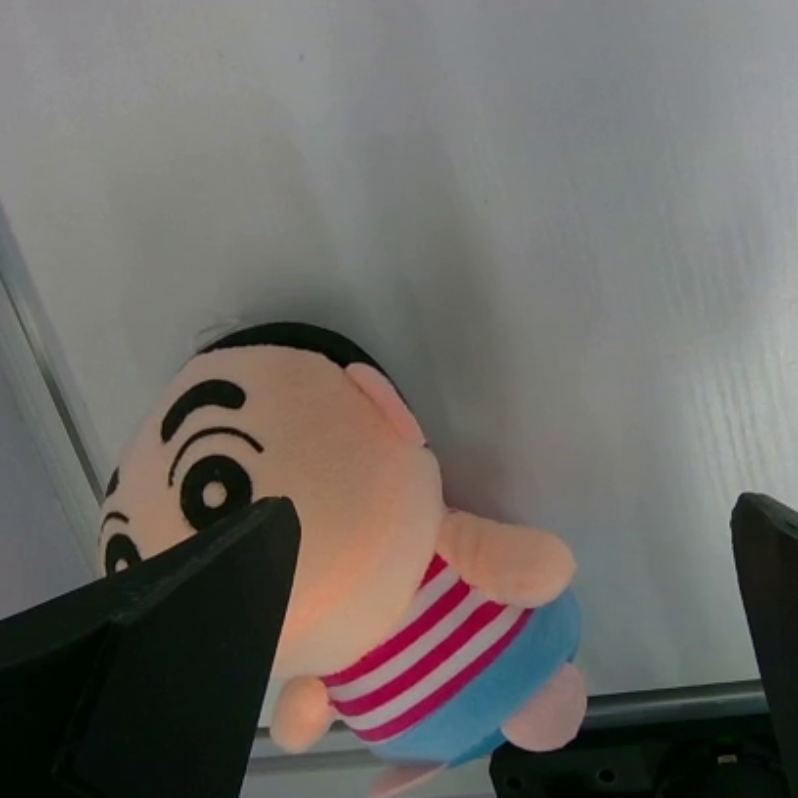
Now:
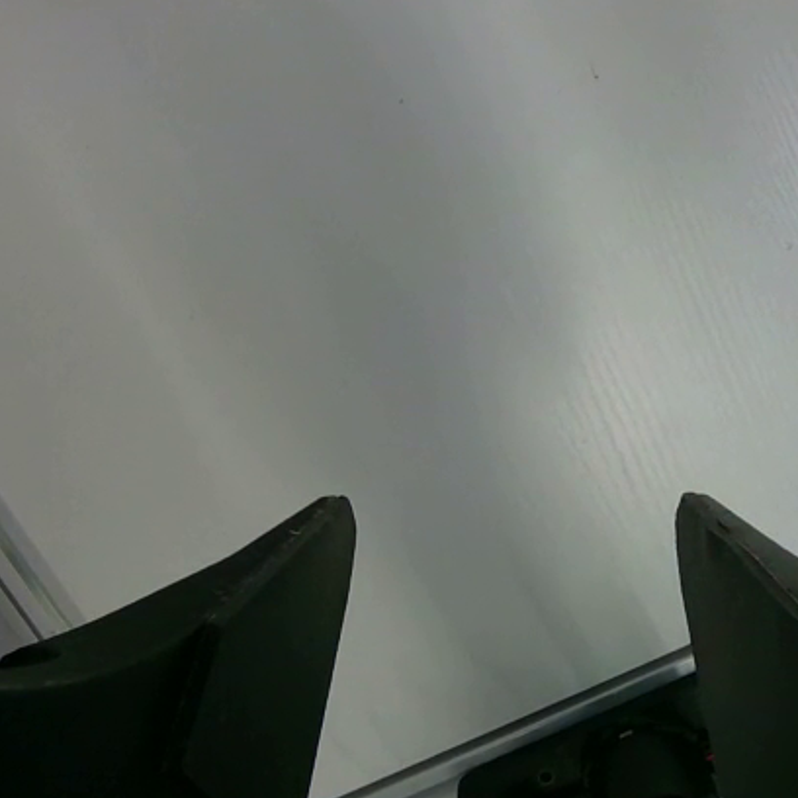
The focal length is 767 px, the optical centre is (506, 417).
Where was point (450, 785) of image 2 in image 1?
[487, 748]
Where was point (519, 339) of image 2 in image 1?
[750, 194]
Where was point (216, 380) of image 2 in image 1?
[313, 154]
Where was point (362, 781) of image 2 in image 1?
hidden
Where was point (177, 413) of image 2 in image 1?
[253, 189]
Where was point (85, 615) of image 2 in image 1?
[94, 422]
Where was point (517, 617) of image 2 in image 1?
[628, 573]
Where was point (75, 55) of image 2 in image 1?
out of view
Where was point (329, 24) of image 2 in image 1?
out of view
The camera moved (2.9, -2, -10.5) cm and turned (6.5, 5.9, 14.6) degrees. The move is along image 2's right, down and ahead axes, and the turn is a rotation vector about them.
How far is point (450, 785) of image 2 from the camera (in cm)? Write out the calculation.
Match in image 1: (487, 748)
Lens distortion: small
Corrected for the turn = (487, 748) rotated by (-6.5, -5.9, -14.6) degrees = (506, 861)
Parallax in y = 861 - 785 = 76 px
Pixels from centre = 861 - 417 = 444 px
Depth = (focal length × move down - pixels from centre × move ahead) / parallax = (767 × (-2) - 444 × (-10.5)) / 76 = (-1534 - (-4662)) / 76 = 3128 / 76 = 41.2 cm
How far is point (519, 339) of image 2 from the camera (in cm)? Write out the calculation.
Match in image 1: (750, 194)
Lens distortion: small
Corrected for the turn = (750, 194) rotated by (-6.5, -5.9, -14.6) degrees = (611, 248)
Parallax in x = 611 - 519 = 92 px
Pixels from centre = 611 - 506 = 105 px
Depth = (focal length × move right - pixels from centre × move ahead) / parallax = (767 × 2.9 - 105 × (-10.5)) / 92 = (2224.3 - (-1102.5)) / 92 = 3326.8 / 92 = 36.2 cm
